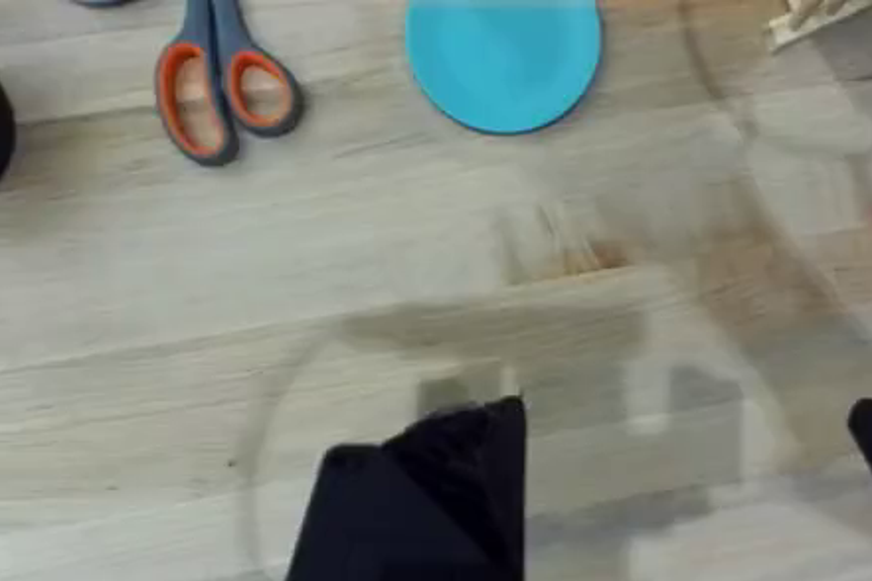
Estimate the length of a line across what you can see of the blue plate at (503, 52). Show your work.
True size ≈ 10.7 cm
Edge pixels: (414, 67), (596, 67)
Size in the image = 596 − 414 = 182 px
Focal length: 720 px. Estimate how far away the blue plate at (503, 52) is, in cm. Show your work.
Distance from the camera = focal length × true size ÷ size in the image = 720 × 10.7 ÷ 182 = 42.3 cm
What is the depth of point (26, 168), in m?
0.41
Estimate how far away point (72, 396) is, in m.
0.41
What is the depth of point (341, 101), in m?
0.42
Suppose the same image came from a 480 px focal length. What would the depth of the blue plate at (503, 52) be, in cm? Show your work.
Distance from the camera = focal length × true size ÷ size in the image = 480 × 10.7 ÷ 182 = 28.2 cm
